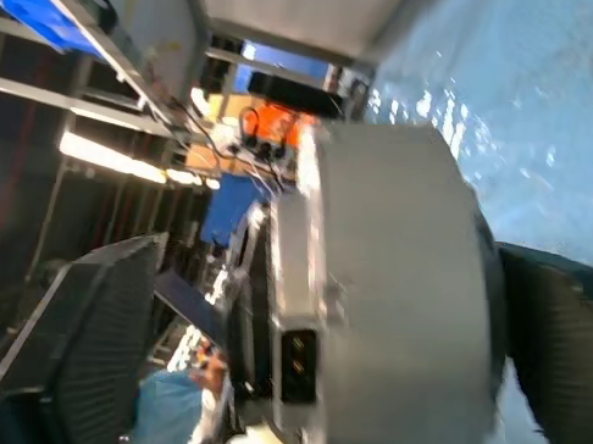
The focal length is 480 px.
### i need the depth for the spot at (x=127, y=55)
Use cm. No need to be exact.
The depth is 67 cm.

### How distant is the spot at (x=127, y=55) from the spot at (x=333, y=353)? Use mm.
Just about 701 mm.

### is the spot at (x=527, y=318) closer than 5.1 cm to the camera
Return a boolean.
false

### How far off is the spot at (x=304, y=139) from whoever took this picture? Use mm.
Its depth is about 94 mm.

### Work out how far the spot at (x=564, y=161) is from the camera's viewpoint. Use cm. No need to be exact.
Approximately 26 cm.

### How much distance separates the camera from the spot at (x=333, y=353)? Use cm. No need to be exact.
I'd say 7 cm.

